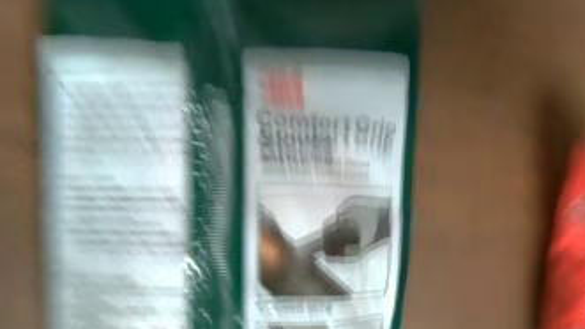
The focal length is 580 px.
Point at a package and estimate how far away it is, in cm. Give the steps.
Location: (230, 50)
Edges: (46, 237), (407, 237)
Apparent size = 407 - 46 = 361 px
True size: about 13.1 cm
Distance = focal length * true size / apparent size = 580 * 13.1 / 361 = 21.0 cm
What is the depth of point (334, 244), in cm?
20.7
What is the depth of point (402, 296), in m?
0.23
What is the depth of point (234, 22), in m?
0.20
